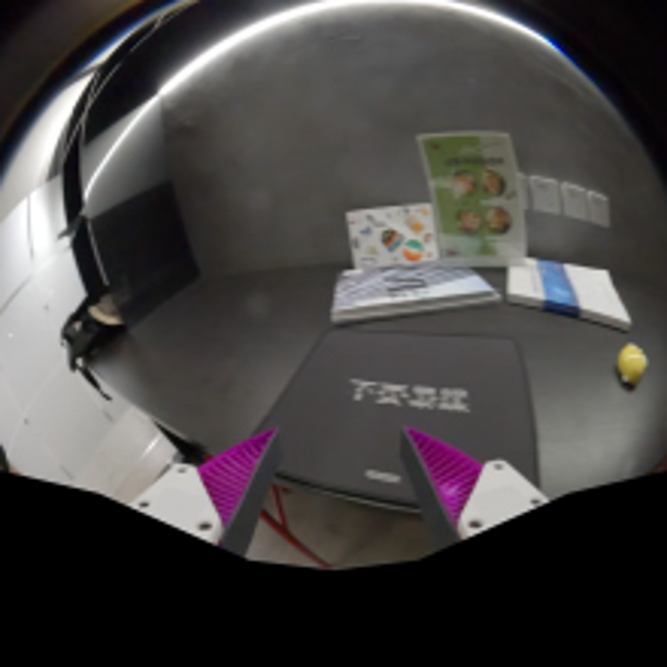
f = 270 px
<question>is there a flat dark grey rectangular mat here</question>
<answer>Yes.</answer>
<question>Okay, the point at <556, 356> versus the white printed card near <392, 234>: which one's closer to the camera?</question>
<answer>point at <556, 356></answer>
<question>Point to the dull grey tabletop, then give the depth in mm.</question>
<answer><207, 331>, 527 mm</answer>
